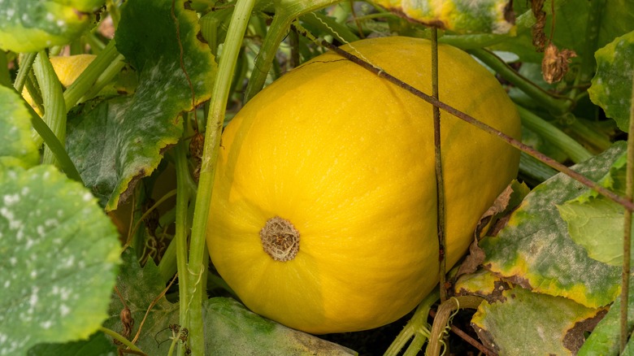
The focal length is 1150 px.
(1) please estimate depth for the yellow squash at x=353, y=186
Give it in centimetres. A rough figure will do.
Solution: 79 centimetres
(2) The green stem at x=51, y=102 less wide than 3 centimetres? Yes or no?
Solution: yes
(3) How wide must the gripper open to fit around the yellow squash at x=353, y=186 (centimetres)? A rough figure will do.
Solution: 18 centimetres
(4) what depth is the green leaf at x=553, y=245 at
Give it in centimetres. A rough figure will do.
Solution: 81 centimetres
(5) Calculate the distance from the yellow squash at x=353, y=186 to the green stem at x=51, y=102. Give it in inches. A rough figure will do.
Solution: 10 inches
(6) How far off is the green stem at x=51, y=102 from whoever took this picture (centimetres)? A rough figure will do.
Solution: 86 centimetres
